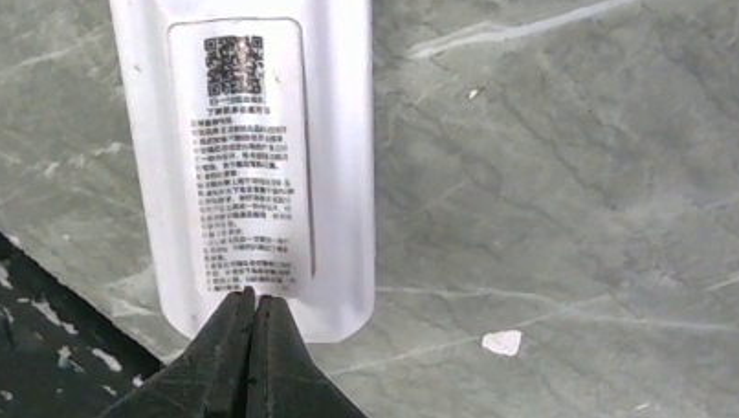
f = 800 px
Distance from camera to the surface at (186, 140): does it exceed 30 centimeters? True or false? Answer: false
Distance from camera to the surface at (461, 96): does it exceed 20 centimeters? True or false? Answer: false
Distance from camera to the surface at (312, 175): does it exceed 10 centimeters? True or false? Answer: true
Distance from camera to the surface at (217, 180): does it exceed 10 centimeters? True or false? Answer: true
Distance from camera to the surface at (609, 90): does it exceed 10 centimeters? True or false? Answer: true
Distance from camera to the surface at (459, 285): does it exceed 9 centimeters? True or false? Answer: true
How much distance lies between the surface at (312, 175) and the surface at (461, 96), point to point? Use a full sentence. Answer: The segment joining the surface at (312, 175) and the surface at (461, 96) has a length of 3.9 centimeters.
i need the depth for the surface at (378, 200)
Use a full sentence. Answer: The surface at (378, 200) appears at a camera distance of 18.5 centimeters.
